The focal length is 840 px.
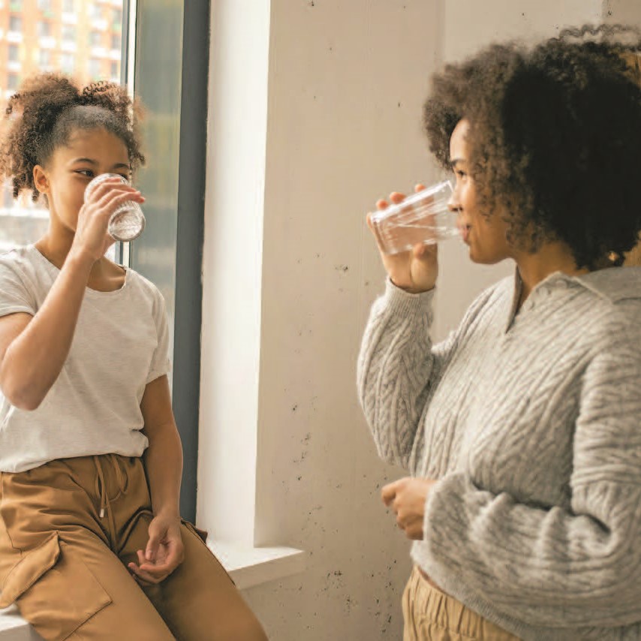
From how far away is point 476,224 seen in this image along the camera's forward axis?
113 centimetres

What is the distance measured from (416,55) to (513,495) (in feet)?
4.56

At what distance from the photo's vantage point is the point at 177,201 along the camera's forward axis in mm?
1890

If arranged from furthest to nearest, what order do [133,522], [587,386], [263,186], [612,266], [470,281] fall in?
[470,281]
[263,186]
[133,522]
[612,266]
[587,386]

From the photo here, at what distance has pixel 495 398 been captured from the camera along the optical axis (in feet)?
3.50

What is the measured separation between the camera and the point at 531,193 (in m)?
1.07

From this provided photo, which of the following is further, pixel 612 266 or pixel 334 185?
pixel 334 185

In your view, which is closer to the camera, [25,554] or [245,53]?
[25,554]

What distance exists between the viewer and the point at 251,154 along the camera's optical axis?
1832 mm

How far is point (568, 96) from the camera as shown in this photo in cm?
105

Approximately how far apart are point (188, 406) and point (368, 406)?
76cm

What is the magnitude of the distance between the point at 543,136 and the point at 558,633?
2.02 feet

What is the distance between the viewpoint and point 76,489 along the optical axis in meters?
1.31

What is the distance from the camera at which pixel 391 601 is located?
83.9 inches

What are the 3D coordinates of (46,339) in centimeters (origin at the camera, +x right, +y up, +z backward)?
(-39, -3, -121)

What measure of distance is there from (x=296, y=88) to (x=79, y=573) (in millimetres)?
1122

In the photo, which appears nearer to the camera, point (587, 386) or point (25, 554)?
point (587, 386)

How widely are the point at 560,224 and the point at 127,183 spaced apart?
2.27ft

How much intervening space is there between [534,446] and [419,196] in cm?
40

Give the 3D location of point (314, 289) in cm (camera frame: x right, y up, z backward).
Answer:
(-1, 7, -193)

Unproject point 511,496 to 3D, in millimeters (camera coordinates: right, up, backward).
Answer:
(232, -214, -1026)

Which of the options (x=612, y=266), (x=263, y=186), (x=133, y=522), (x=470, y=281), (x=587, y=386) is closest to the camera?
(x=587, y=386)

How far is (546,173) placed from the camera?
1062mm
